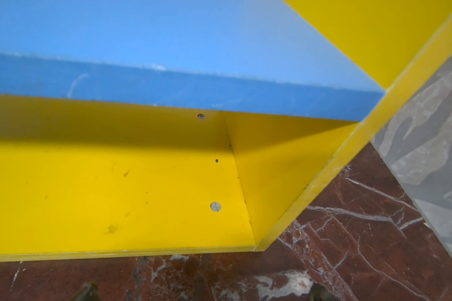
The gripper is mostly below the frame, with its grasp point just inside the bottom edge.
For the jaws to point directly at the blue board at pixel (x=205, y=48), the camera frame direction is up.
The fingertips would come level with the blue board after a forward move of 25 mm.
